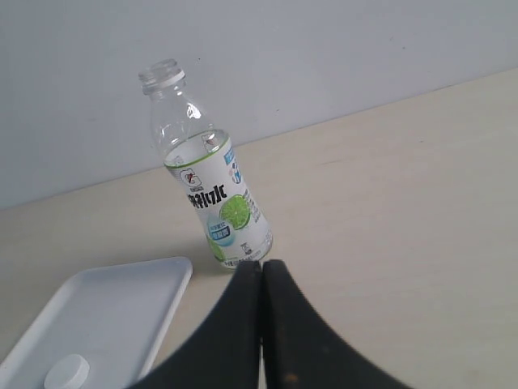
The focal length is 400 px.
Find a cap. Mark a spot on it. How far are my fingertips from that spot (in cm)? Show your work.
Where the fingertips would meet: at (263, 290), depth ≈ 12.0 cm
Cap: at (66, 372), depth ≈ 38.9 cm
Ahead = object depth - fingertip depth = 38.9 - 12.0 = 26.9 cm
Right of the fingertips ≈ -18.6 cm
Down from the fingertips ≈ 15.4 cm
Distance = √(ahead² + right² + down²) = √(26.9² + (-18.6)² + 15.4²) = 36.1 cm
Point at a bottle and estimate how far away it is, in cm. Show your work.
Position in the image: (208, 190)
Edge pixels: (175, 178), (233, 149)
Span in the image = √((233 - 175)² + (178 - 149)²) = 65 px
Real span ≈ 6.4 cm
Depth = focal length · real span / span in the image = 400 · 6.4 / 65 = 39.4 cm
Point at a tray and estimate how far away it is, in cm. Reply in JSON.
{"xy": [121, 299], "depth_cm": 47.1}
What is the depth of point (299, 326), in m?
0.08
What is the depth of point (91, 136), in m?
0.75
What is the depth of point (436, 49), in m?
0.60
